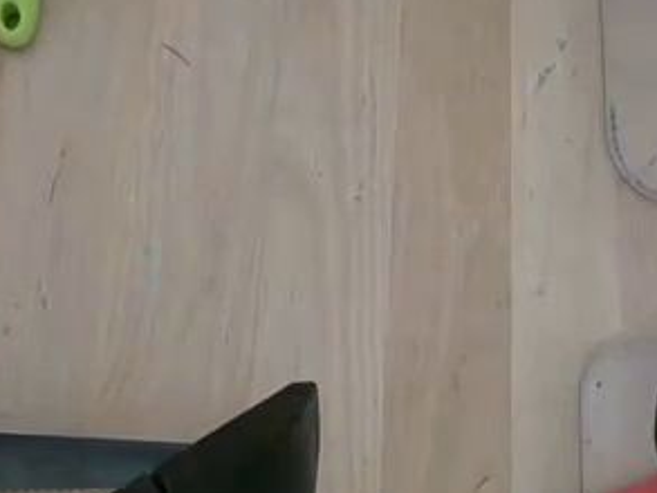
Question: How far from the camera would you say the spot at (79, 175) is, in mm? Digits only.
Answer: 260

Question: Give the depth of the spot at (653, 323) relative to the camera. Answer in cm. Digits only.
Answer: 27.5

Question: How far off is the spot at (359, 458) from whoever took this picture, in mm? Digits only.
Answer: 246

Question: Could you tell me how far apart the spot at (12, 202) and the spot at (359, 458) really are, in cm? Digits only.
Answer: 14.4

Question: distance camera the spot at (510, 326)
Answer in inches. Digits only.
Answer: 10.5

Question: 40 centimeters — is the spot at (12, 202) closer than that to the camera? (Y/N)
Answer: Y.

